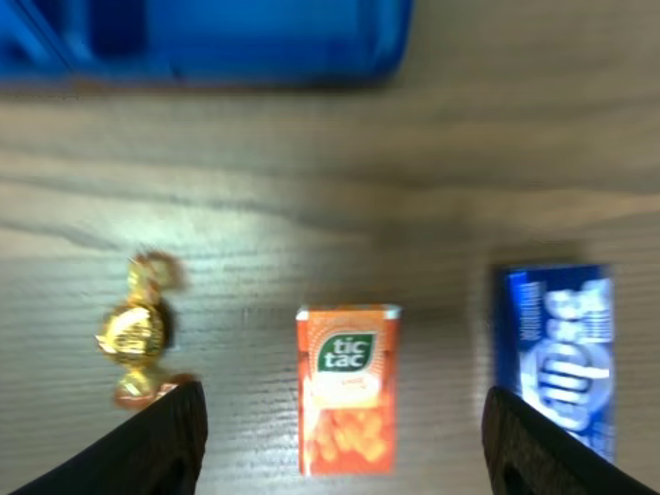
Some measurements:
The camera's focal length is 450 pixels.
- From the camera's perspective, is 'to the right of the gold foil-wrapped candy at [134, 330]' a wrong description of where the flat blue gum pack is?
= no
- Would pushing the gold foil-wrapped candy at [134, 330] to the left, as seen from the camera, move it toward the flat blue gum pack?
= no
